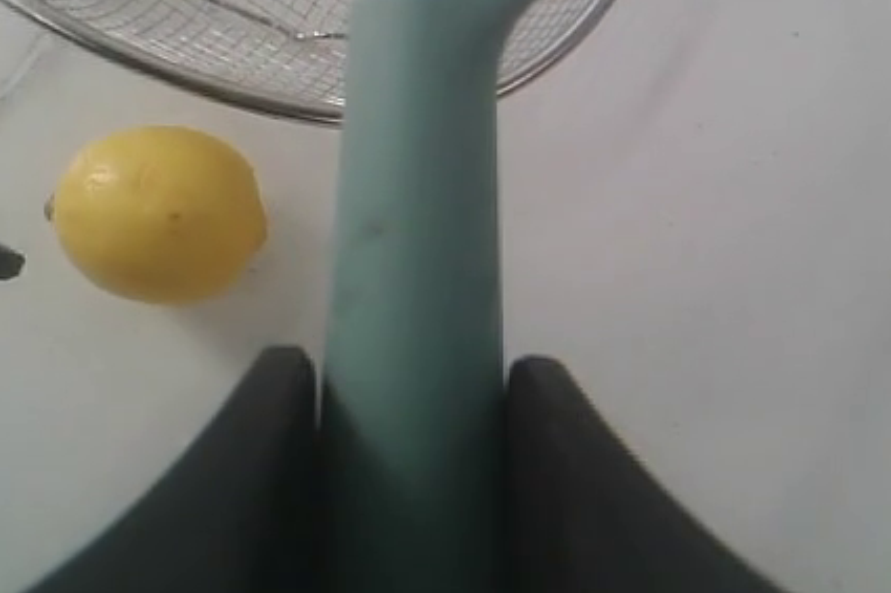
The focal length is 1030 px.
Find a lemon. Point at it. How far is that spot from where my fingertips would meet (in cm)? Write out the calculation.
Where the fingertips would meet: at (407, 433), depth ~ 12.0 cm
Lemon: at (154, 208), depth ~ 31.8 cm
Forward = object depth - fingertip depth = 31.8 - 12.0 = 19.8 cm
Right of the fingertips ~ -7.9 cm
Down from the fingertips ~ -1.7 cm
Straight-line distance = sqrt(forward**2 + right**2 + down**2) = sqrt(19.8**2 + (-7.9)**2 + (-1.7)**2) = 21.4 cm
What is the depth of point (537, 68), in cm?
31.5
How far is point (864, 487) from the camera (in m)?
0.370
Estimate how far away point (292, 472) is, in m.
0.095
